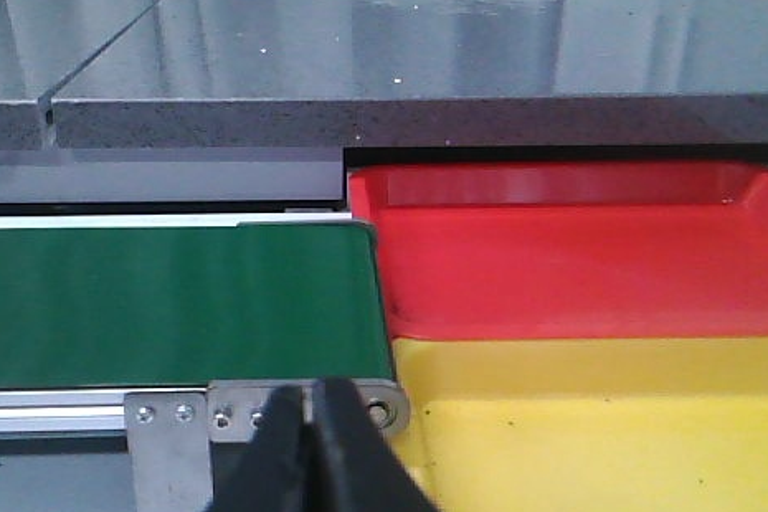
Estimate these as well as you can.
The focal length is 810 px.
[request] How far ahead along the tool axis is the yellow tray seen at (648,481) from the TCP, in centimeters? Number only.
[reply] 20.7
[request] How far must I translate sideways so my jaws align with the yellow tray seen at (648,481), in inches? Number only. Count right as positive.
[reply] +5.8
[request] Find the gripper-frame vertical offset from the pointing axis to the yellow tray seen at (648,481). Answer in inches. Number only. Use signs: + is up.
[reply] -6.5
